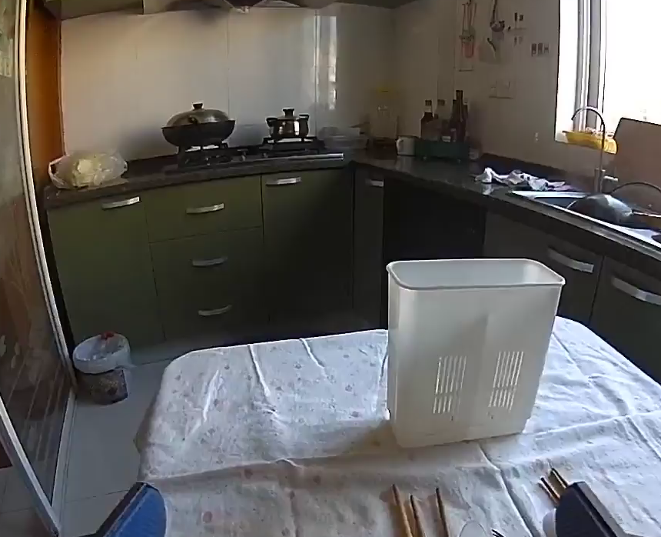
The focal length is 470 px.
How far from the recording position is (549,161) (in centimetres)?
168.3

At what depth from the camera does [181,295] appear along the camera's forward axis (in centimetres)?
193.0

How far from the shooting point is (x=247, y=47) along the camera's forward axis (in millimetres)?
2234

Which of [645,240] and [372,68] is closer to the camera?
[645,240]

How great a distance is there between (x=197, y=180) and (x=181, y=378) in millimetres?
1414

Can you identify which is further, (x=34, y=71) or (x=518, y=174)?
(x=34, y=71)

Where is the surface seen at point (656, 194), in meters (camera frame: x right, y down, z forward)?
(0.921, -0.259, 1.121)

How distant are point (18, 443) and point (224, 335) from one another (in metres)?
1.152

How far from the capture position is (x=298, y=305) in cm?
214.5

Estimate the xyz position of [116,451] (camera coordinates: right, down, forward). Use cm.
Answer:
(-74.2, 58.7, 140.7)

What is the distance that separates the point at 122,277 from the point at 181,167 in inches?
20.35

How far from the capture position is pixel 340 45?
2.402 m

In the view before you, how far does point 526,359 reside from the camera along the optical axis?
1.252ft

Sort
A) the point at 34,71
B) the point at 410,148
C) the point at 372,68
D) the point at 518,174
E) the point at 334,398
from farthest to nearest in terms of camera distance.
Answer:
the point at 372,68 > the point at 410,148 > the point at 34,71 > the point at 518,174 > the point at 334,398

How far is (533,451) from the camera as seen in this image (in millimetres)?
388

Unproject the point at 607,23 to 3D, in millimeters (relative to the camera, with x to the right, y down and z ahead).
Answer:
(990, -978, 1384)

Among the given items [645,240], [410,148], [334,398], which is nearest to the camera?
[334,398]

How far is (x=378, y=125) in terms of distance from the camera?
2524 mm

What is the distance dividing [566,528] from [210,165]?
6.413ft

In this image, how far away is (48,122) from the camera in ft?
5.849

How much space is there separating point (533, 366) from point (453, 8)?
2.173 m

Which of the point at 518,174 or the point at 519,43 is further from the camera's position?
the point at 519,43

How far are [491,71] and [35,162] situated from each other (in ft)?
6.276
